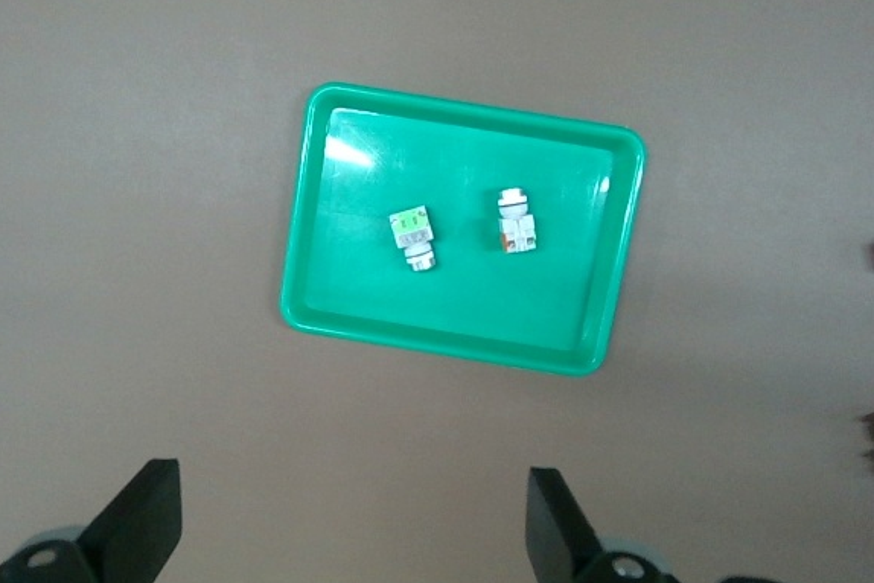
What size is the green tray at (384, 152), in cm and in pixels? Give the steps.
Physical size ≈ 33.8 cm
Edges: (294, 204), (625, 255)
Size in the image = sqrt((625 - 294)^2 + (255 - 204)^2) = 335 px
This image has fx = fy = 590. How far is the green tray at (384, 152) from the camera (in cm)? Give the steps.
Depth = focal length * physical size / size in the image = 590 * 33.8 / 335 = 59.5 cm
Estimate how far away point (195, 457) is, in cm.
65.9
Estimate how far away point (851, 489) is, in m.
0.64
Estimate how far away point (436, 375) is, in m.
0.64
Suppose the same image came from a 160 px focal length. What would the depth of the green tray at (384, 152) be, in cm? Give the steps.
Depth = focal length * physical size / size in the image = 160 * 33.8 / 335 = 16.1 cm
